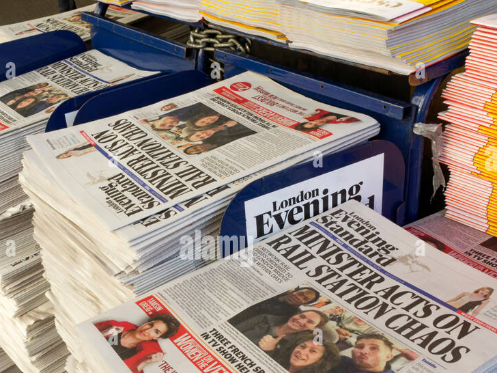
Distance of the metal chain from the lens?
roughly 1.24 m
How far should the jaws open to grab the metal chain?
roughly 0.03 m
